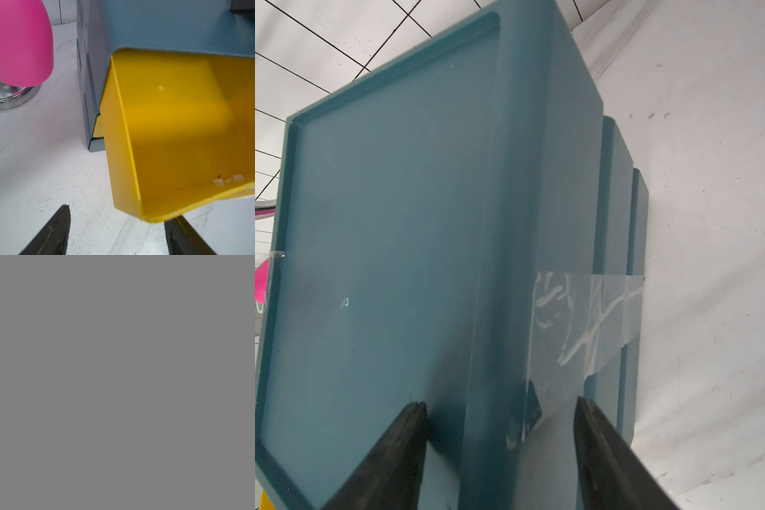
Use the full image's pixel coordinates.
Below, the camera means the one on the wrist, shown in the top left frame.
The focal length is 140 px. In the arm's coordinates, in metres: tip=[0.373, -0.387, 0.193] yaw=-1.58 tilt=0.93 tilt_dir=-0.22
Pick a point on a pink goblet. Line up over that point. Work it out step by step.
Pink goblet: at (9, 41)
Going straight down, the gripper lands at: (85, 202)
Error right in the image ≈ -0.096 m
Error up in the image ≈ 0.128 m
Image right, in the arm's axes = (cos(yaw), sin(yaw)) = (cos(-1.58), sin(-1.58)) = (-0.009, -1.000)
Image up, in the arm's axes = (-sin(yaw), cos(yaw)) = (1.000, -0.009)
Move = error right · image right + error up · image up = -0.096 · (-0.009, -1.000) + 0.128 · (1.000, -0.009) = (0.129, 0.095) m
New position = tip + move = (0.373, -0.387) + (0.129, 0.095) = (0.502, -0.292) m
Length of the move = √(0.129² + 0.095²) = 0.160 m
Lined up already (within 0.02 m)? 0.160 ≥ 0.02, so no
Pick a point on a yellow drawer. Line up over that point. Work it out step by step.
Yellow drawer: at (189, 132)
Going straight down, the gripper lands at: (85, 202)
Error right in the image ≈ 0.101 m
Error up in the image ≈ 0.072 m
Image right, in the arm's axes = (cos(yaw), sin(yaw)) = (cos(-1.58), sin(-1.58)) = (-0.009, -1.000)
Image up, in the arm's axes = (-sin(yaw), cos(yaw)) = (1.000, -0.009)
Move = error right · image right + error up · image up = 0.101 · (-0.009, -1.000) + 0.072 · (1.000, -0.009) = (0.071, -0.102) m
New position = tip + move = (0.373, -0.387) + (0.071, -0.102) = (0.444, -0.489) m
Length of the move = √(0.071² + (-0.102)²) = 0.124 m
Lined up already (within 0.02 m)? 0.124 ≥ 0.02, so no
